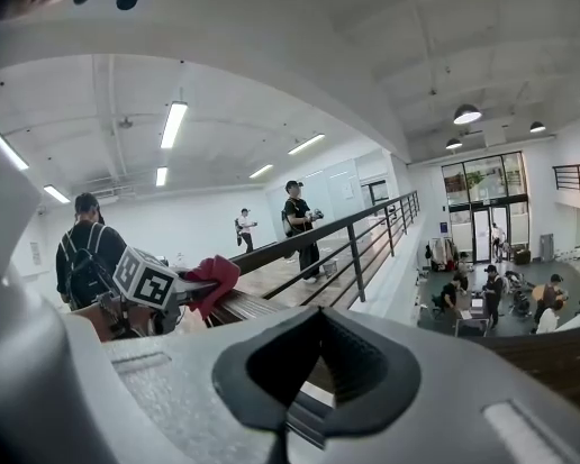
Can you tell how far the surface at column 247, row 128 is from the camera, in metres? Roughly is fine. Number only.
Answer: 4.0
Report the point-to-point distance between the surface at column 235, row 246 and the surface at column 388, row 125. [metres] Roughly is fine. Number only.
Answer: 6.2
camera to the surface at column 388, row 125 distance pls
[metres] Roughly is fine. Number only.
Answer: 2.8
I want the one farther from the camera, the surface at column 442, row 264 or the surface at column 432, row 317.
Answer: surface at column 442, row 264
What's the camera's distance to the surface at column 235, row 246, in metres? Roughly is fine. Number only.
Answer: 6.5
